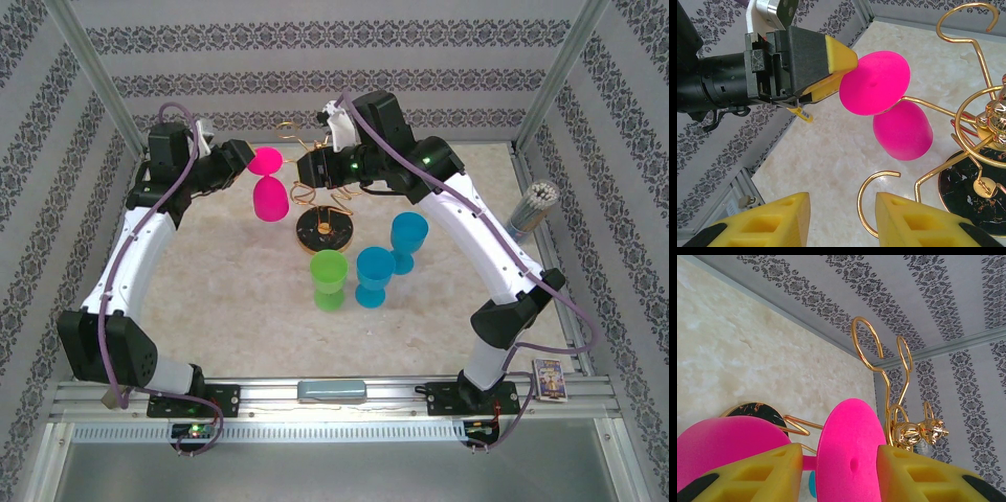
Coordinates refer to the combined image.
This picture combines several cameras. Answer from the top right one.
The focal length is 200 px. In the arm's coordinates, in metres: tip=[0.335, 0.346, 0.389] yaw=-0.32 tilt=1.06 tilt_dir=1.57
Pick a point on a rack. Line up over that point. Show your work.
Rack: at (978, 129)
Where the gripper would land: (937, 230)
Error right in the image ≈ 0.075 m
Error up in the image ≈ 0.064 m
Image right, in the arm's axes = (cos(yaw), sin(yaw)) = (cos(-0.32), sin(-0.32)) = (0.949, -0.315)
Image up, in the arm's axes = (-sin(yaw), cos(yaw)) = (0.315, 0.949)
Move = error right · image right + error up · image up = 0.075 · (0.949, -0.315) + 0.064 · (0.315, 0.949) = (0.091, 0.037) m
Goal = tip + move = (0.335, 0.346) + (0.091, 0.037) = (0.426, 0.383) m
Distance to move = √(0.091² + 0.037²) = 0.098 m
Lined up to begin with (within 0.02 m)? 0.098 ≥ 0.02, so no
